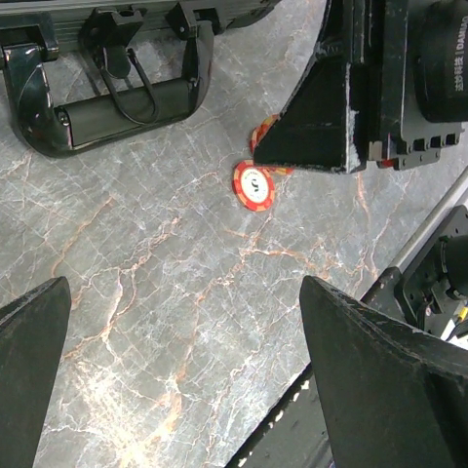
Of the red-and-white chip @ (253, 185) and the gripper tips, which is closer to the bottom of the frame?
the gripper tips
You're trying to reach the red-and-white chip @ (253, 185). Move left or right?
right
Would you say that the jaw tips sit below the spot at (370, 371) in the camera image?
no
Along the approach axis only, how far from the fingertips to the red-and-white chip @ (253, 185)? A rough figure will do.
15 cm
